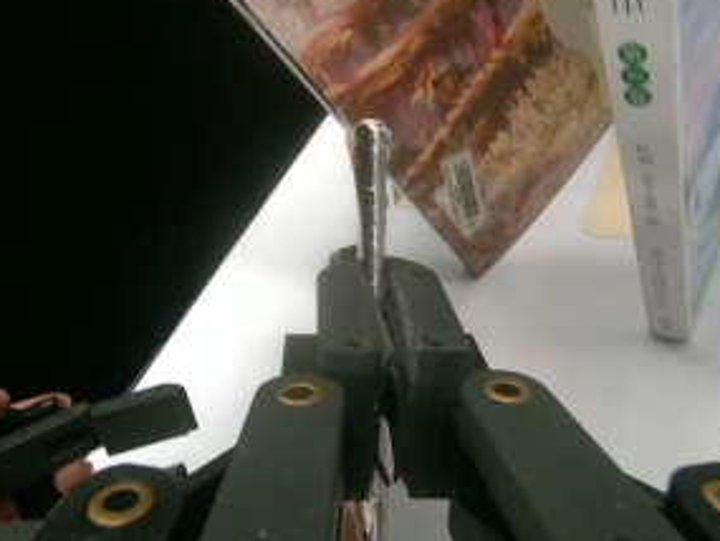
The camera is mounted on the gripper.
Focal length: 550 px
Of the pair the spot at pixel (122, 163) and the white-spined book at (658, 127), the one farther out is the spot at pixel (122, 163).
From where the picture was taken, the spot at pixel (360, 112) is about 26.3 centimetres away.
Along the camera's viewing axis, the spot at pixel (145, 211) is 106.1 centimetres out.
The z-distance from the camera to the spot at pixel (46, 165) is 95.1 centimetres.
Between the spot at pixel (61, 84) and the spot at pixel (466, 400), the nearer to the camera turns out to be the spot at pixel (466, 400).
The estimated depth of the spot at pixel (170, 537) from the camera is 5.1 centimetres.
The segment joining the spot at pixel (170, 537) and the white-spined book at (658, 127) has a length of 15.9 centimetres.
